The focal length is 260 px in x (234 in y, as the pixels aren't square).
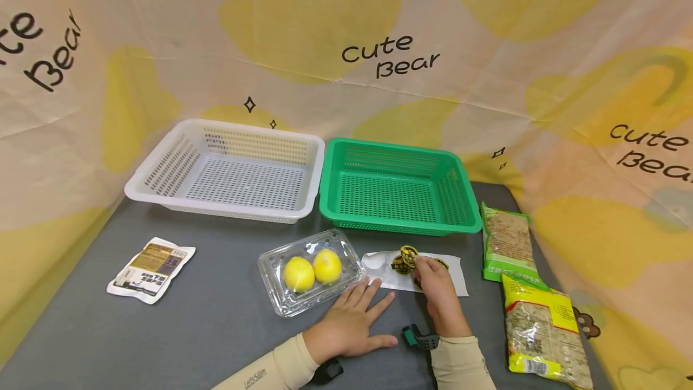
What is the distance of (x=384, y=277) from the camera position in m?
0.549

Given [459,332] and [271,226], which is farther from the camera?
[271,226]

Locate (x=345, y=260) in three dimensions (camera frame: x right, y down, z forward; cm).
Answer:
(-0.9, 14.5, 50.7)

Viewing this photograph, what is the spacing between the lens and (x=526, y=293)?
0.522 m

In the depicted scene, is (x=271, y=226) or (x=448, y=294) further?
(x=271, y=226)

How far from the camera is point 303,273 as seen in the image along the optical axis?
480mm

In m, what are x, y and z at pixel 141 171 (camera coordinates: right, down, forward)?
(-0.415, -0.051, 0.508)

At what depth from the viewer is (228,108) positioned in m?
0.593

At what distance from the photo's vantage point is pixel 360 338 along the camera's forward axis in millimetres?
418

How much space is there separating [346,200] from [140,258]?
44.5cm

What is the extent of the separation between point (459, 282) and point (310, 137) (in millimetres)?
516

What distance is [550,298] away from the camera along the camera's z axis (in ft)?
1.711

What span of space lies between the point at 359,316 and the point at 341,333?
0.062 metres

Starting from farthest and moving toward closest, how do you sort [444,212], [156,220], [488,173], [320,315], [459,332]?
1. [488,173]
2. [444,212]
3. [156,220]
4. [320,315]
5. [459,332]

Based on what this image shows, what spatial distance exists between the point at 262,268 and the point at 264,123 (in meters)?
0.389

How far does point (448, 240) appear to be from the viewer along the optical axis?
0.658 meters

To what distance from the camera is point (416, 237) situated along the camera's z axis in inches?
24.86

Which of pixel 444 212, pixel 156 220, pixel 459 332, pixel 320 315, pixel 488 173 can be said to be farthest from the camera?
pixel 488 173

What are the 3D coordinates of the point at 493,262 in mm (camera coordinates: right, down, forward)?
(328, 172, 587)

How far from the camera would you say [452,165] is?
68.6cm

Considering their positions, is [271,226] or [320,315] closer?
[320,315]

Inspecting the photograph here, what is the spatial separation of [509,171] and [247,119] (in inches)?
28.66

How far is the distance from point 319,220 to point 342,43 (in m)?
0.412
